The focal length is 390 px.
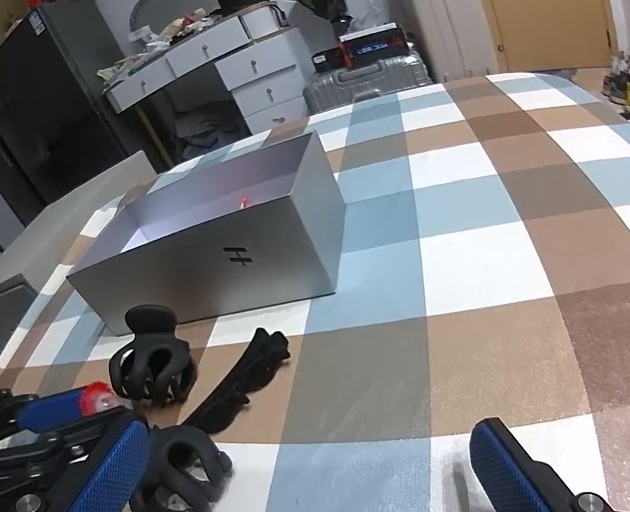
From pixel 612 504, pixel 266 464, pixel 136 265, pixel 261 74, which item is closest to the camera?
pixel 612 504

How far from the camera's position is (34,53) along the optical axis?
4.790 ft

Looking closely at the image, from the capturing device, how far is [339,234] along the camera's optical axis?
0.245 m

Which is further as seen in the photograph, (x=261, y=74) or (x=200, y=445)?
(x=261, y=74)

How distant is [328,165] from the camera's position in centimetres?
25.8

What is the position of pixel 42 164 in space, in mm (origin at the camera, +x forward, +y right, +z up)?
(1955, -1699, 643)

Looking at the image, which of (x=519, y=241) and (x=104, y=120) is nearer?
(x=519, y=241)

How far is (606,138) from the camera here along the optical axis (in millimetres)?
242

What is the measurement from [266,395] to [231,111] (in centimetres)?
198.1

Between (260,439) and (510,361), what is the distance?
0.112 m

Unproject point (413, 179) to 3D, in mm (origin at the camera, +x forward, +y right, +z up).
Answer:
(285, 74, 60)

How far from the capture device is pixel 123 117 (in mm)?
1838

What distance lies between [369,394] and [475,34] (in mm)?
1618

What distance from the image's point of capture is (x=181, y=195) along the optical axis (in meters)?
0.297

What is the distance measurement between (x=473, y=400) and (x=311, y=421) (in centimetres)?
6.8

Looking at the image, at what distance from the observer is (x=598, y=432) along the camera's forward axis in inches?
3.92

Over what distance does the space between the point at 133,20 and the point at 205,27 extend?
0.678m

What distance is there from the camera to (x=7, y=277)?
457 millimetres

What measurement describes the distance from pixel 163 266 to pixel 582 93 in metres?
0.442

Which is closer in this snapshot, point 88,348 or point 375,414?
point 375,414

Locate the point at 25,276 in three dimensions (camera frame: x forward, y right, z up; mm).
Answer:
(430, -403, -14)

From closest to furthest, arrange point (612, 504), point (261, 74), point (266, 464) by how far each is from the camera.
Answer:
point (612, 504) → point (266, 464) → point (261, 74)

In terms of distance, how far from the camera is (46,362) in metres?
0.287
